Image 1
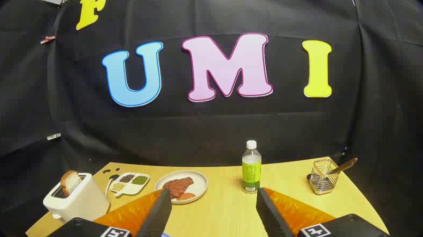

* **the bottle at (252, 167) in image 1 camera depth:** 484mm
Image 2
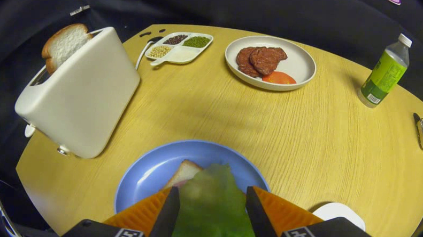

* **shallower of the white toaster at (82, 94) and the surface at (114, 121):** The white toaster at (82, 94)
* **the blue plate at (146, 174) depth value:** 213mm
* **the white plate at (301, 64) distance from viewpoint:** 346mm
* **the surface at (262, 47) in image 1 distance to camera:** 648mm
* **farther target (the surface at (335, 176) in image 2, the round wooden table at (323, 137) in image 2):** The round wooden table at (323, 137) in image 2
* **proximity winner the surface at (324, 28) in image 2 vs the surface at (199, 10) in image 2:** The surface at (324, 28) in image 2
